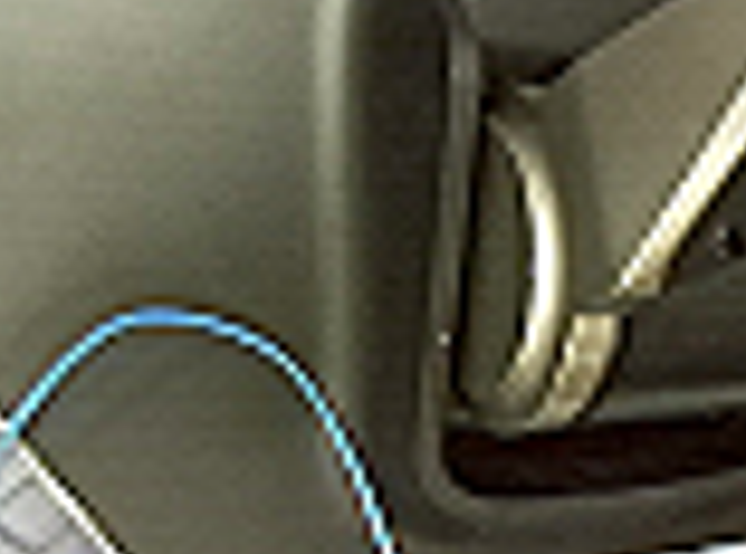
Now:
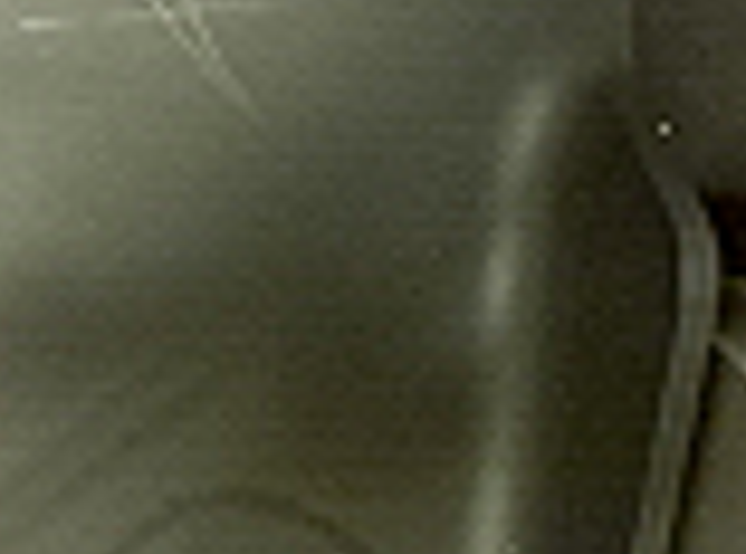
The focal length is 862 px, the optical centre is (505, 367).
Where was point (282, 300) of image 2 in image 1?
[162, 78]
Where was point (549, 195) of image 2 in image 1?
[364, 14]
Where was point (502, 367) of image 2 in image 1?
[333, 146]
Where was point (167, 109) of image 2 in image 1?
out of view
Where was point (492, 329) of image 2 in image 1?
[325, 116]
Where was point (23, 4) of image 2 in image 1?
out of view
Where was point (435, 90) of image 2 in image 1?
out of view
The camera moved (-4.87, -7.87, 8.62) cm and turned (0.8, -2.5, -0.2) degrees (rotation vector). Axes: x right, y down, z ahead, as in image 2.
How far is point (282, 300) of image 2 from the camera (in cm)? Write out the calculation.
Match in image 1: (162, 78)
Lens distortion: small
Corrected for the turn = (162, 78) rotated by (-0.8, 2.5, 0.2) degrees = (207, 95)
Parallax in y = 95 − 300 = -205 px
Pixels from centre = 95 − 367 = -272 px
Depth = (focal length × move down − pixels from centre × move ahead) / parallax = (862 × (-7.87) − (-272) × 8.62) / (-205) = (-6783.94 − (-2344.64)) / (-205) = -4439.3 / (-205) = 21.7 cm
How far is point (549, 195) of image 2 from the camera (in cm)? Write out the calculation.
Match in image 1: (364, 14)
Lens distortion: small
Corrected for the turn = (364, 14) rotated by (-0.8, 2.5, 0.2) degrees = (404, 30)
Parallax in y = 30 − 195 = -165 px
Pixels from centre = 30 − 367 = -337 px
Depth = (focal length × move down − pixels from centre × move ahead) / parallax = (862 × (-7.87) − (-337) × 8.62) / (-165) = (-6783.94 − (-2904.94)) / (-165) = -3879 / (-165) = 23.5 cm
